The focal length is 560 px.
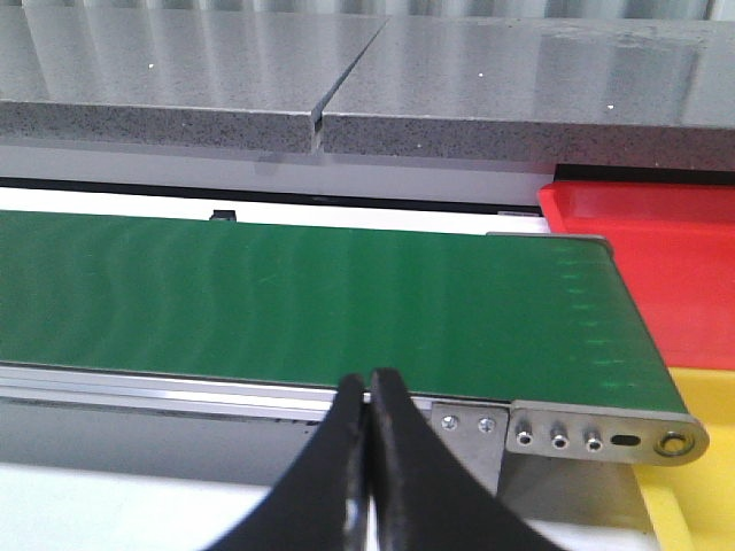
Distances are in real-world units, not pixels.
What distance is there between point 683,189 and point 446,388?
380 millimetres

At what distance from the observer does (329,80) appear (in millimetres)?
608

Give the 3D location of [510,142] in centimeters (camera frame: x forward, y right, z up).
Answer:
(50.3, 13.0, 10.6)

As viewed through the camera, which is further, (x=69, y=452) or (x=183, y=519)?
(x=69, y=452)

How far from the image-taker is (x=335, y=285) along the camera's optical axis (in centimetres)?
32.3

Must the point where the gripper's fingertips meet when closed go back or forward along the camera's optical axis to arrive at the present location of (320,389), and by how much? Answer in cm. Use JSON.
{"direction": "forward", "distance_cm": 13.7}

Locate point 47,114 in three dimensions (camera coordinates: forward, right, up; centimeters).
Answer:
(55.0, -30.5, 14.3)

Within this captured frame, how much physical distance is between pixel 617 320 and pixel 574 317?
2.1 cm

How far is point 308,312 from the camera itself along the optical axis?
0.988ft

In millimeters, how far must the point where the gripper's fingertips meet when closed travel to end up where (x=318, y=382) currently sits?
144

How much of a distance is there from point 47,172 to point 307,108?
0.30 metres

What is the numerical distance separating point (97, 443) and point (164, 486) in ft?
0.13

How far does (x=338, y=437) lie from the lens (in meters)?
0.09

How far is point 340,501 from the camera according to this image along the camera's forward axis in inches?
2.80

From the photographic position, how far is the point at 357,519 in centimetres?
6.8

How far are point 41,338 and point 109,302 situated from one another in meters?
0.04

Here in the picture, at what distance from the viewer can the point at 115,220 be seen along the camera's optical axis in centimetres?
38.8

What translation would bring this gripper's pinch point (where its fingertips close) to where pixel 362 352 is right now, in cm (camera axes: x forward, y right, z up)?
(15.7, -0.4, -1.2)

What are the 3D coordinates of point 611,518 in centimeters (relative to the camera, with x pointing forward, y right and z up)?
(27.7, 12.0, -12.4)

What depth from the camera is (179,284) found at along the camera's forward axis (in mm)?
324

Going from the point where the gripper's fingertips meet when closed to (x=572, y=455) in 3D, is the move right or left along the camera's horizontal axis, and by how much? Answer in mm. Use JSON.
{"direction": "right", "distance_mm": 87}

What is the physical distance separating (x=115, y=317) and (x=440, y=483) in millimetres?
264

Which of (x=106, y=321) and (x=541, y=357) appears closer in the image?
(x=541, y=357)

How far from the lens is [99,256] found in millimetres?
349

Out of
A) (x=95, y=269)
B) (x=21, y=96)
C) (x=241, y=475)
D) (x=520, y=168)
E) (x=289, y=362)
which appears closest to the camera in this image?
(x=289, y=362)

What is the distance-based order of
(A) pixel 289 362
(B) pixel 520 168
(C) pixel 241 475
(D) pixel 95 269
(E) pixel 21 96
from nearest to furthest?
(A) pixel 289 362, (C) pixel 241 475, (D) pixel 95 269, (B) pixel 520 168, (E) pixel 21 96
